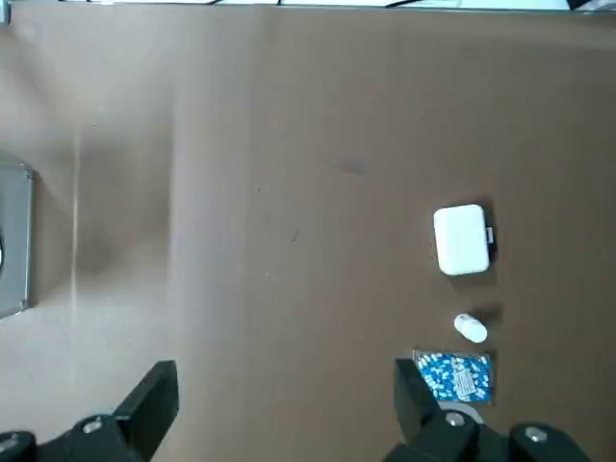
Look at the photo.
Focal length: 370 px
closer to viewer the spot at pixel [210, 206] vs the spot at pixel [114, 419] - The spot at pixel [114, 419].
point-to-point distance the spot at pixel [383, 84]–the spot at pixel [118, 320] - 60.1 centimetres.
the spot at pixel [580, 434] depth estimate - 63.5 centimetres.
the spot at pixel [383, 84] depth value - 61.5 centimetres.
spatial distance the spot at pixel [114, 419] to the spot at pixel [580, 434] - 80.0 centimetres.
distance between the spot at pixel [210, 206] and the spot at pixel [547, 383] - 64.8 centimetres.
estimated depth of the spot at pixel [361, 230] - 62.5 centimetres.
